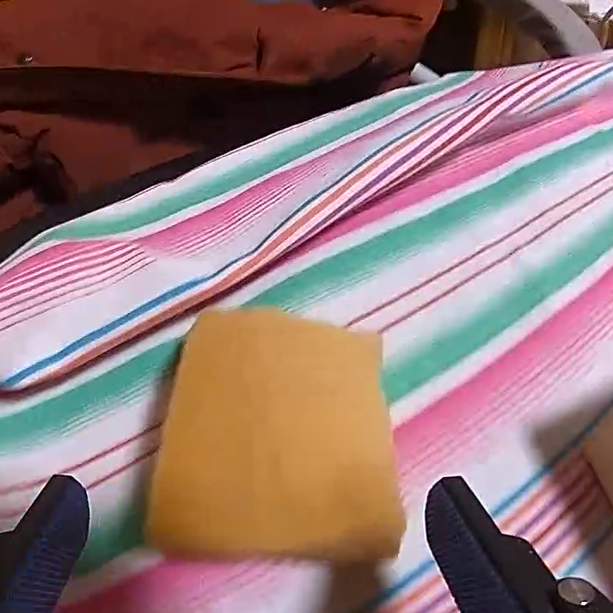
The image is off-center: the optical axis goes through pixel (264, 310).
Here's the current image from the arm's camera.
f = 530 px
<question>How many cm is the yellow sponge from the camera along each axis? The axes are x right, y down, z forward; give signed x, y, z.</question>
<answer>(0.5, 3.0, 12.8)</answer>
